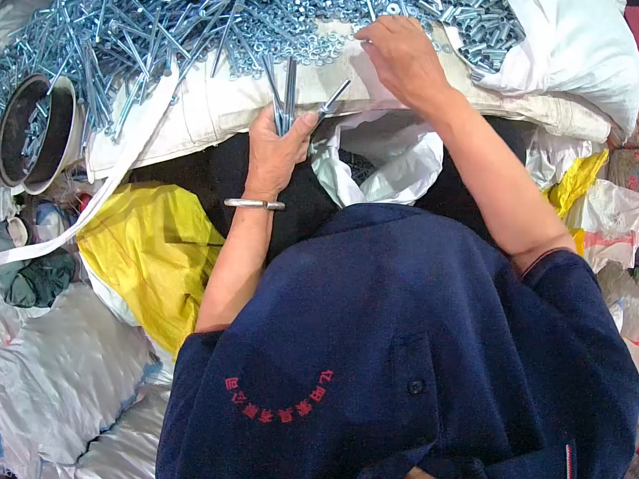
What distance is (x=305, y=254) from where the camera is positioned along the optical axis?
308mm

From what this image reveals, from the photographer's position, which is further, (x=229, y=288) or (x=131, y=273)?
(x=131, y=273)

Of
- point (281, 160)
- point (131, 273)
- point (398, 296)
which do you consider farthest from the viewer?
point (131, 273)

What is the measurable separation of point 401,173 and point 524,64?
0.34 m

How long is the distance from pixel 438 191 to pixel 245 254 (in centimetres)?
35.4

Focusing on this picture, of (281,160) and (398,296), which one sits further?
(281,160)

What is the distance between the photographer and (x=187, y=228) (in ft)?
1.61

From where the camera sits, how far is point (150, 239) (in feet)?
1.46

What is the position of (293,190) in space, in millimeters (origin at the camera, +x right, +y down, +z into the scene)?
(-43, -79, 457)

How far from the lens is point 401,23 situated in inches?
9.23

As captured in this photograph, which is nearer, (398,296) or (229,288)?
(398,296)

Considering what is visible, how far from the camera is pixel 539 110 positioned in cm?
35.4

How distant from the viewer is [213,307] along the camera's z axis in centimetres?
33.8

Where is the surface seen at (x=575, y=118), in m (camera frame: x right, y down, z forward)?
(0.515, -0.245, 0.355)

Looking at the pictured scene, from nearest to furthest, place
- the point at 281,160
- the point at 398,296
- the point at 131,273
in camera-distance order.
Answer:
the point at 398,296 < the point at 281,160 < the point at 131,273

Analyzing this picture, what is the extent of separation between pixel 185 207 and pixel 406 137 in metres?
0.48

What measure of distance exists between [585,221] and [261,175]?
2.805ft

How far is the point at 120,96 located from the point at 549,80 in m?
0.68

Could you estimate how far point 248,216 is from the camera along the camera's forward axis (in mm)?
345

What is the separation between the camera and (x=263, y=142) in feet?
1.07

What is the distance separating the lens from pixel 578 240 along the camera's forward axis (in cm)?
46.0

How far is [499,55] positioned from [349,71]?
0.25 meters

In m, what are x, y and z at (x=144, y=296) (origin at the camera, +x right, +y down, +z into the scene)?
(-0.319, 0.103, 0.437)
